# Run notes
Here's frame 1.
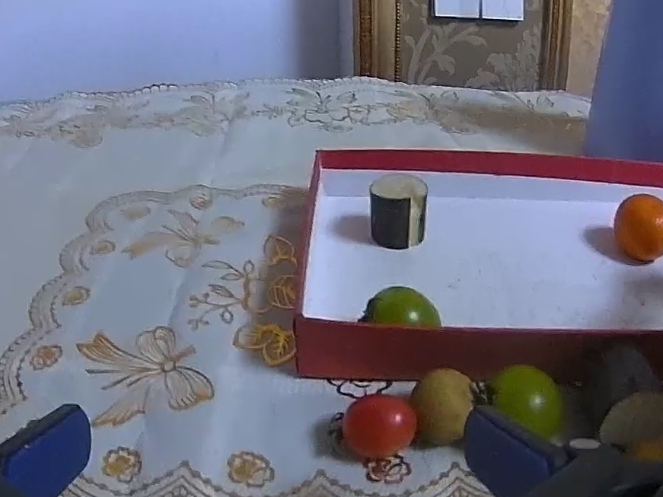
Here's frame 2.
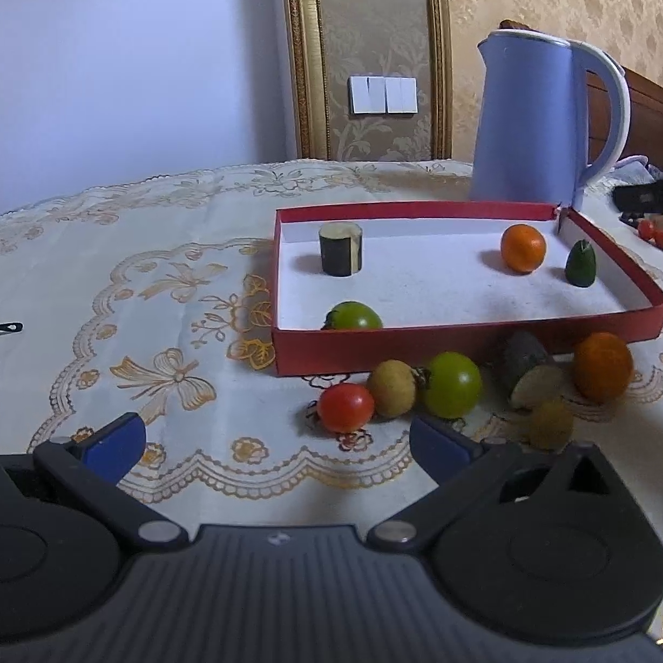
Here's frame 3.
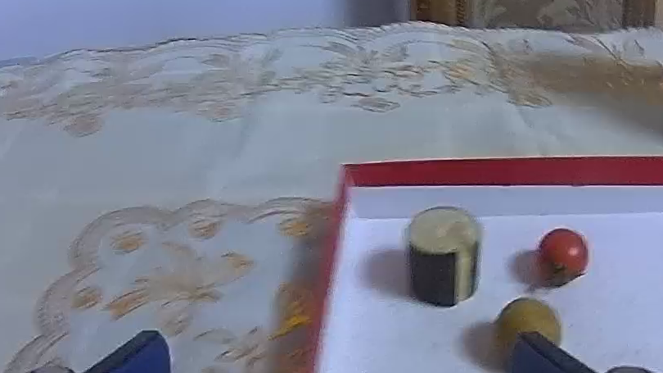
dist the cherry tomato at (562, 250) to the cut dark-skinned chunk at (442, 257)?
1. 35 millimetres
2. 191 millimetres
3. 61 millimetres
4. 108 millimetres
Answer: 3
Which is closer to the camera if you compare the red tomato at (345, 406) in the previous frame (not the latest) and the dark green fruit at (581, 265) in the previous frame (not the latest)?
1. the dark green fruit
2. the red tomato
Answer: 2
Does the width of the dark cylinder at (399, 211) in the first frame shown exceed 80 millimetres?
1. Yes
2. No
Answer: 2
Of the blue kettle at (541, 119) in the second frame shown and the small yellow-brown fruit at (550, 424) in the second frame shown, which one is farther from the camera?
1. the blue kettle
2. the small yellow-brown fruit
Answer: 1
